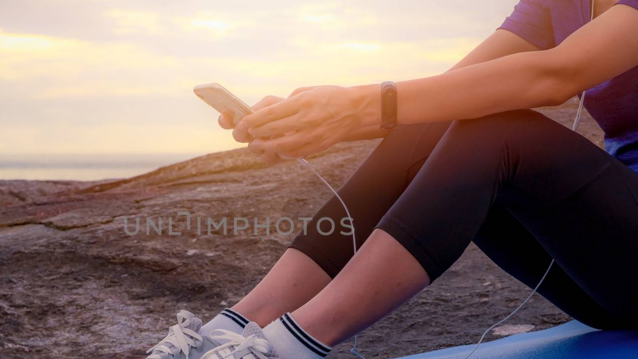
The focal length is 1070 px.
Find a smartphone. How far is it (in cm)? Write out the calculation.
Position in the image: (222, 100)
Edge pixels: (195, 86), (249, 114)
Size in the image = sqrt((249 - 195)^2 + (114 - 86)^2) = 61 px
Physical size ≈ 8.2 cm
Distance = focal length * physical size / size in the image = 1070 * 8.2 / 61 = 143.8 cm
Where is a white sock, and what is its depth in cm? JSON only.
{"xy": [295, 343], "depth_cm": 133.0}
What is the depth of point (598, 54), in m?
1.343
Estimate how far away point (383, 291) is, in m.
1.305
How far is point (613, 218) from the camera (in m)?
1.342
